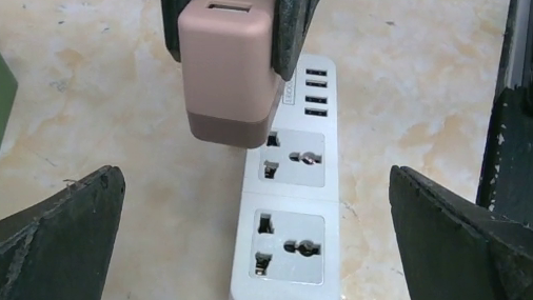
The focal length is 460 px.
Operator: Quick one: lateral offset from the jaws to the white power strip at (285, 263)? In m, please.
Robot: right: 0.014
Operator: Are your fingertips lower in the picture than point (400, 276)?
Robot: no
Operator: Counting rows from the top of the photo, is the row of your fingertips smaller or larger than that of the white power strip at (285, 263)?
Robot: smaller
